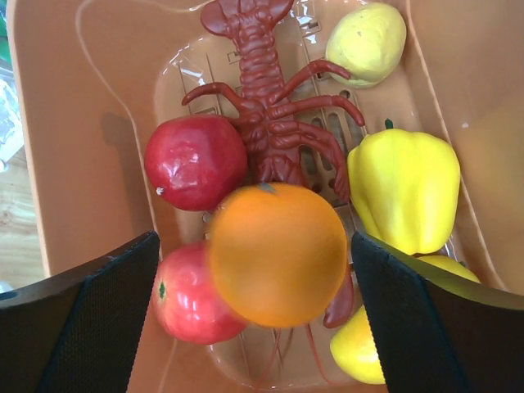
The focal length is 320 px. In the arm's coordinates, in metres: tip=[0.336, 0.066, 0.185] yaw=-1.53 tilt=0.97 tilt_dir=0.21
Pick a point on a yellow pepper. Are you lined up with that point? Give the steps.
Yellow pepper: at (403, 188)
Going straight down, the gripper lands at: (269, 236)
Gap right in the picture ≈ 0.081 m
Gap up in the picture ≈ 0.030 m
Picture right, in the arm's axes = (cos(yaw), sin(yaw)) = (cos(-1.53), sin(-1.53)) = (0.041, -0.999)
Picture up, in the arm's axes = (-sin(yaw), cos(yaw)) = (0.999, 0.041)
Move = gap right × picture right + gap up × picture up = 0.081 × (0.041, -0.999) + 0.030 × (0.999, 0.041) = (0.033, -0.080) m
Goal = tip + move = (0.336, 0.066) + (0.033, -0.080) = (0.369, -0.014) m
Length of the move = √(0.033² + (-0.080)²) = 0.087 m
Lined up (within 0.02 m)? 0.087 ≥ 0.02, so no
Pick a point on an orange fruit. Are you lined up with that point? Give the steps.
Orange fruit: at (277, 254)
Going straight down, the gripper lands at: (269, 236)
Gap right in the picture ≈ 0.005 m
Gap up in the picture ≈ -0.010 m
Picture right, in the arm's axes = (cos(yaw), sin(yaw)) = (cos(-1.53), sin(-1.53)) = (0.041, -0.999)
Picture up, in the arm's axes = (-sin(yaw), cos(yaw)) = (0.999, 0.041)
Move = gap right × picture right + gap up × picture up = 0.005 × (0.041, -0.999) + (-0.010) × (0.999, 0.041) = (-0.010, -0.005) m
Goal = tip + move = (0.336, 0.066) + (-0.010, -0.005) = (0.326, 0.061) m
Length of the move = √((-0.010)² + (-0.005)²) = 0.011 m
Lined up (within 0.02 m)? 0.011 < 0.02, so yes
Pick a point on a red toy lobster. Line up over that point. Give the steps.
Red toy lobster: at (262, 74)
Going straight down, the gripper lands at: (269, 236)
Gap right in the picture ≈ -0.021 m
Gap up in the picture ≈ 0.133 m
Picture right, in the arm's axes = (cos(yaw), sin(yaw)) = (cos(-1.53), sin(-1.53)) = (0.041, -0.999)
Picture up, in the arm's axes = (-sin(yaw), cos(yaw)) = (0.999, 0.041)
Move = gap right × picture right + gap up × picture up = -0.021 × (0.041, -0.999) + 0.133 × (0.999, 0.041) = (0.132, 0.026) m
Goal = tip + move = (0.336, 0.066) + (0.132, 0.026) = (0.468, 0.092) m
Length of the move = √(0.132² + 0.026²) = 0.135 m
Lined up before the move (within 0.02 m)? 0.135 ≥ 0.02, so no
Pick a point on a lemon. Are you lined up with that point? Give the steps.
Lemon: at (367, 42)
Going straight down, the gripper lands at: (269, 236)
Gap right in the picture ≈ 0.063 m
Gap up in the picture ≈ 0.142 m
Picture right, in the arm's axes = (cos(yaw), sin(yaw)) = (cos(-1.53), sin(-1.53)) = (0.041, -0.999)
Picture up, in the arm's axes = (-sin(yaw), cos(yaw)) = (0.999, 0.041)
Move = gap right × picture right + gap up × picture up = 0.063 × (0.041, -0.999) + 0.142 × (0.999, 0.041) = (0.144, -0.057) m
Goal = tip + move = (0.336, 0.066) + (0.144, -0.057) = (0.480, 0.009) m
Length of the move = √(0.144² + (-0.057)²) = 0.155 m
Lined up (within 0.02 m)? 0.155 ≥ 0.02, so no
